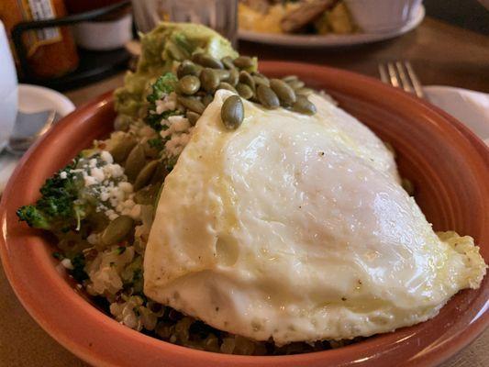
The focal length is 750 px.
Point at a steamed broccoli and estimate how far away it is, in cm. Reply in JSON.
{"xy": [56, 203], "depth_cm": 28.7}
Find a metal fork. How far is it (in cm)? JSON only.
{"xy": [401, 77], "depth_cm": 42.6}
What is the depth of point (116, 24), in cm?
47.5
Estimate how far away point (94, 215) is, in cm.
29.5
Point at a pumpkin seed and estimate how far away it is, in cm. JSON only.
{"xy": [135, 161], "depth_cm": 30.6}
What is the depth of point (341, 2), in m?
0.480
